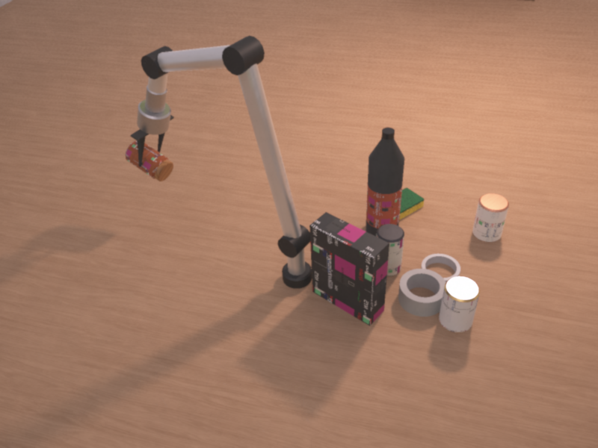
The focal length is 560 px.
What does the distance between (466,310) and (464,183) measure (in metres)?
0.576

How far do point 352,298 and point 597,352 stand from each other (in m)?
0.531

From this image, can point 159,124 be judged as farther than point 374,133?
No

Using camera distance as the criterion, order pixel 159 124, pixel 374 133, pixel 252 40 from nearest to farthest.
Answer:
pixel 252 40, pixel 159 124, pixel 374 133

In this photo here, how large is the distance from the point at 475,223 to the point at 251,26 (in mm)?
1696

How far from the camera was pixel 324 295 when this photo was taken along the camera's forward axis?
1333 mm

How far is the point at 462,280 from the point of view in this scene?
3.993ft

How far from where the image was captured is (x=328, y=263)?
4.096 feet

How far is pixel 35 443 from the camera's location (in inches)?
42.99

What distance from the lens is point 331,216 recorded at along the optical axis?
1236 mm

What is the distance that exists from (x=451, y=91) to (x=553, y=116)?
37.0 centimetres

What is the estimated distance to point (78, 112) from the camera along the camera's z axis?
2110 millimetres

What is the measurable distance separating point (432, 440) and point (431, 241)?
1.847 ft

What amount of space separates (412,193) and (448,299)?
469 mm

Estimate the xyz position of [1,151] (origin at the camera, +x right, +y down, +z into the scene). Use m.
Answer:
(-1.023, -0.248, 1.920)

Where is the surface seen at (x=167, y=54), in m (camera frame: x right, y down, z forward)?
(-0.286, -0.369, 1.217)

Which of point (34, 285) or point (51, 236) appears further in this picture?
point (51, 236)

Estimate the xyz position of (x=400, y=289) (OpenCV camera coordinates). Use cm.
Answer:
(23.5, 15.2, 129.5)

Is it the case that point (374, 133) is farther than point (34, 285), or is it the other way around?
point (374, 133)

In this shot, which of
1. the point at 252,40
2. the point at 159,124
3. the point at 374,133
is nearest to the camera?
the point at 252,40

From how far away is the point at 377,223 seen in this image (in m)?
1.456

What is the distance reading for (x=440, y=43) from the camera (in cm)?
242.9

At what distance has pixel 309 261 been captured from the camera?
4.725ft
